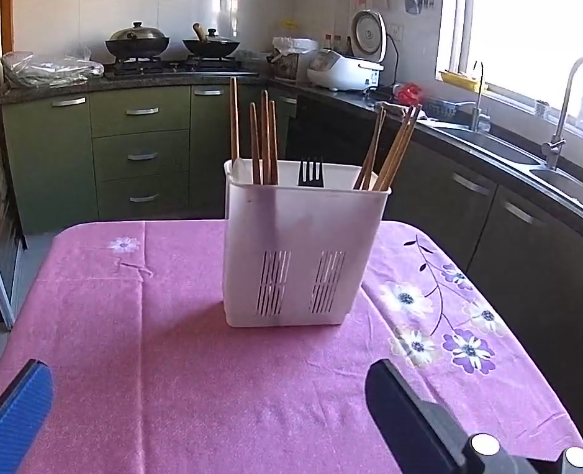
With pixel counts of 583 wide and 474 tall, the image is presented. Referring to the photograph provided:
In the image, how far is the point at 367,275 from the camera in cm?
50.1

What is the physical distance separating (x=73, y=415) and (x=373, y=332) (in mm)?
310

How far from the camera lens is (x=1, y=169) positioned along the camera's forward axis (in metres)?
1.284

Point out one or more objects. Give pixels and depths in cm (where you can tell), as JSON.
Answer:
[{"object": "pink flowered tablecloth", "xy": [212, 441], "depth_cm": 26.1}, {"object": "sink counter", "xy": [552, 175]}, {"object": "black fork", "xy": [310, 173], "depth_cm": 36.6}, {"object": "white slotted utensil holder", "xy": [305, 249], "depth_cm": 34.0}]

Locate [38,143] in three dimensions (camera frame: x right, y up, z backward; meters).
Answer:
(-1.082, 0.436, -1.370)

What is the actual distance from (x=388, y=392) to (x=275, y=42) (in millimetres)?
1929

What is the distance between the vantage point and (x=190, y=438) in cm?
25.9

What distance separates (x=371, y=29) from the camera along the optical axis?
158.2 centimetres

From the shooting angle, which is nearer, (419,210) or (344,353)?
(344,353)

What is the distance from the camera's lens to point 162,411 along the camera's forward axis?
275 millimetres

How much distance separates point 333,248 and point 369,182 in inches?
3.01

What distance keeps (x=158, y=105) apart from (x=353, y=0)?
125.7 cm

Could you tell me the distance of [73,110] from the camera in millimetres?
1392

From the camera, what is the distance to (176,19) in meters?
1.894

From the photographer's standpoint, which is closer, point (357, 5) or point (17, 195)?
point (17, 195)

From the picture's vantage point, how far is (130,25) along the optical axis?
1.773 m

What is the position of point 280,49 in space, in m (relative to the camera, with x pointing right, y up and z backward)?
(-0.017, 0.917, -1.722)

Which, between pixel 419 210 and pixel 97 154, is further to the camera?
pixel 97 154
